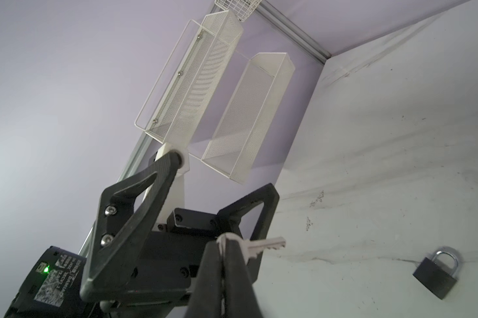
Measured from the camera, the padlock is 26.2 centimetres away.
